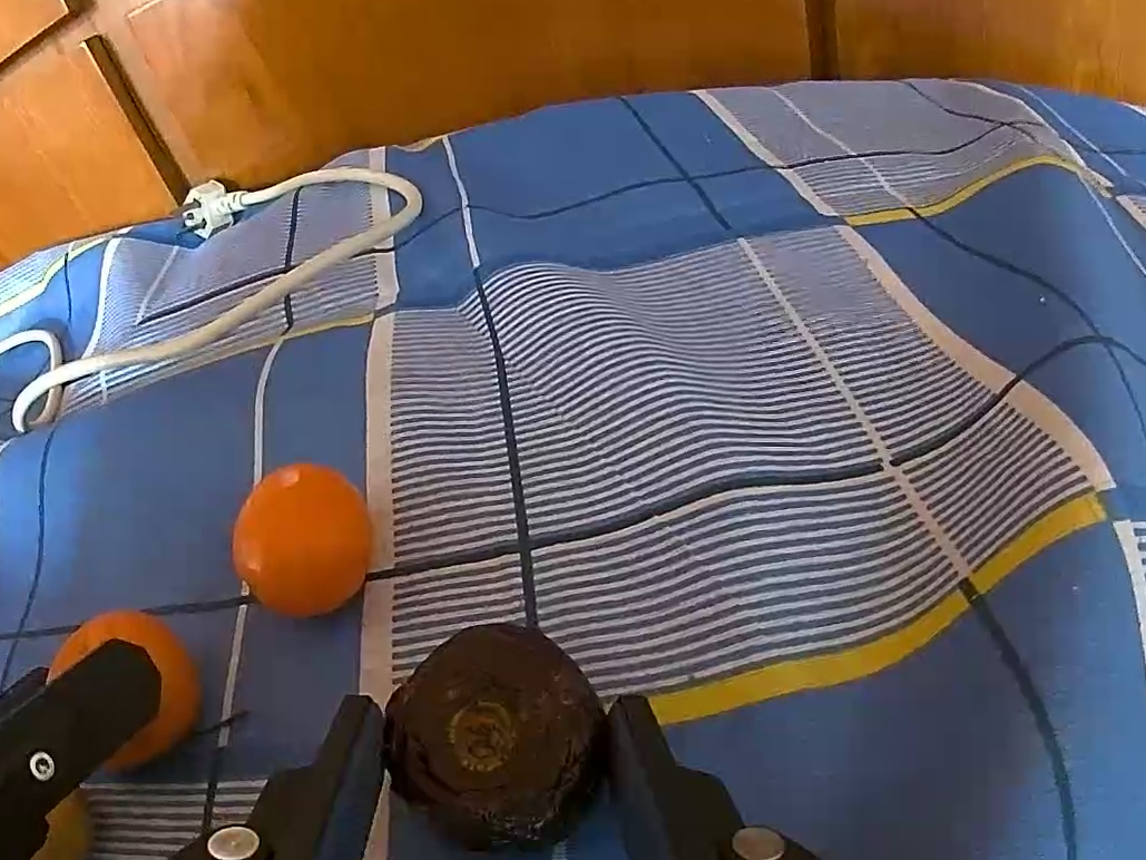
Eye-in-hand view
If a zoomed-in crop is centered on the dark brown round fruit at (498, 725) and I want it on the round orange at (300, 544) instead, which way do I slide the crop, left or right?
Answer: left
Would the round orange at (300, 544) be right of centre in a horizontally flipped copy of this image?
Answer: yes
